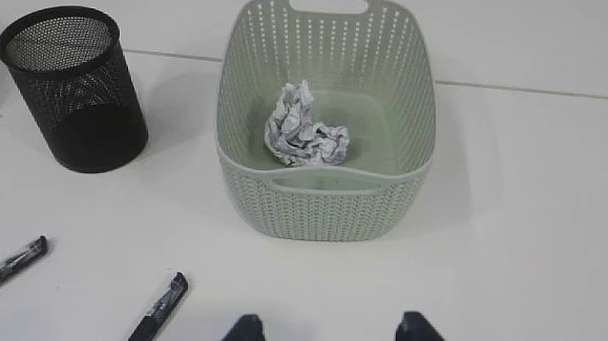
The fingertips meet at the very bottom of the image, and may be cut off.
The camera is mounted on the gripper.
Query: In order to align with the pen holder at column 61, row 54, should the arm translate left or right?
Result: left
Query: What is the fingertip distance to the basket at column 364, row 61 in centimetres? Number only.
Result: 40.3
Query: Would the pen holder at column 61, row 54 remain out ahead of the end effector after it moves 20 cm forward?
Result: Yes.
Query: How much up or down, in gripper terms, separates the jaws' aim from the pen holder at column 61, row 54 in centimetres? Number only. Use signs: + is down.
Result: -2.2
